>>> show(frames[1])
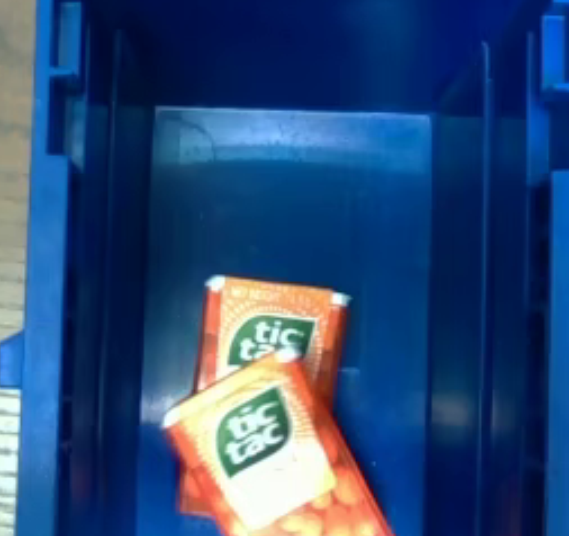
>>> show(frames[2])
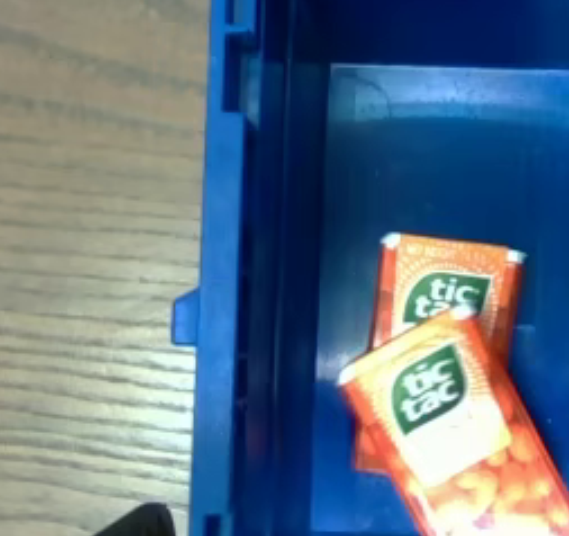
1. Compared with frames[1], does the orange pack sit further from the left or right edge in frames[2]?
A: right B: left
B
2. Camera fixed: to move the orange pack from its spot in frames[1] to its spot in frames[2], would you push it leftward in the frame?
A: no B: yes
A
